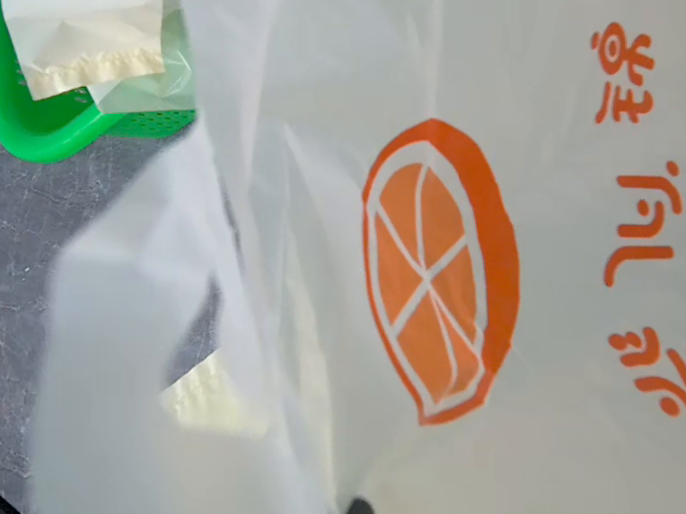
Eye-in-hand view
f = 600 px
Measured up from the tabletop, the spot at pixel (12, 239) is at 0.0 cm.
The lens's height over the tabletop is 30.2 cm.
